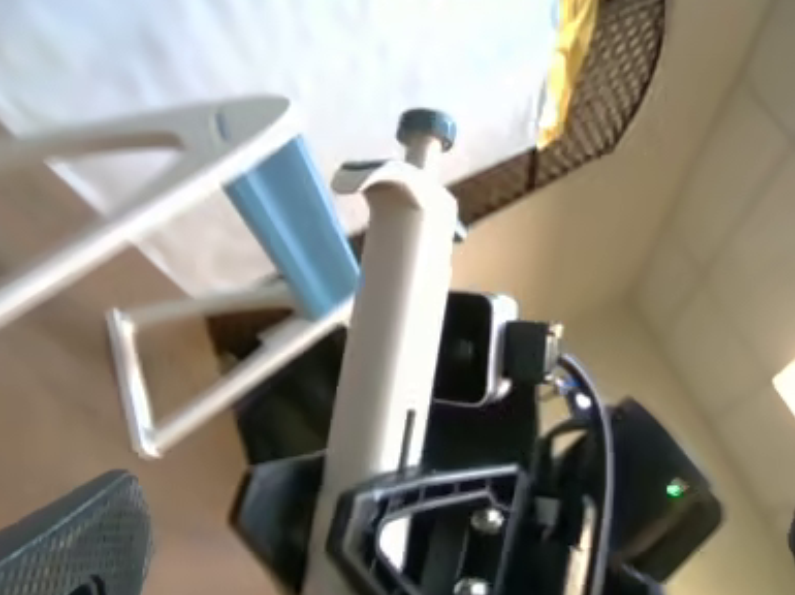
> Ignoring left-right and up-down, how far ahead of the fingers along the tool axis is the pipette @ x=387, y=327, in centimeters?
8.9 centimeters or so.
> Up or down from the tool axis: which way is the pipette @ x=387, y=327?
Move the gripper down.
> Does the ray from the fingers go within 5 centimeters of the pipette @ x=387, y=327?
yes
